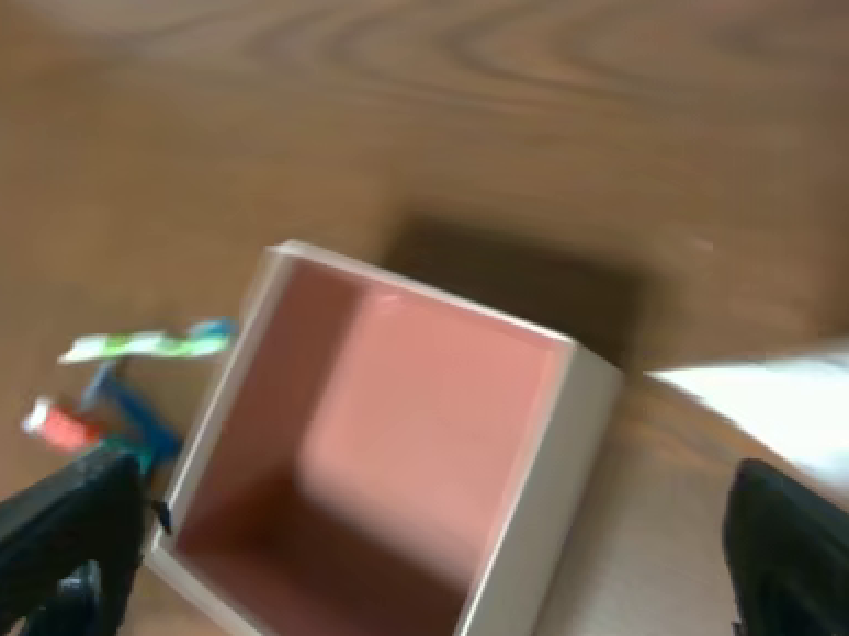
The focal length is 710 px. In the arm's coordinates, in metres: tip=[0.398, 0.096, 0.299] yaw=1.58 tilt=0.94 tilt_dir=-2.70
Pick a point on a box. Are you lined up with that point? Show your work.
Box: pixel (385, 466)
Going straight down, the gripper lands at: (741, 538)
Offset right in the image ≈ -0.201 m
Offset up in the image ≈ 0.042 m
Image right, in the arm's axes = (cos(yaw), sin(yaw)) = (cos(1.58), sin(1.58)) = (-0.009, 1.000)
Image up, in the arm's axes = (-sin(yaw), cos(yaw)) = (-1.000, -0.009)
Move = offset right × image right + offset up × image up = -0.201 × (-0.009, 1.000) + 0.042 × (-1.000, -0.009) = (-0.040, -0.201) m
Target = tip + move = (0.398, 0.096) + (-0.040, -0.201) = (0.358, -0.105) m
Length of the move = √((-0.040)² + (-0.201)²) = 0.205 m
Lined up (within 0.02 m)? 0.205 ≥ 0.02, so no
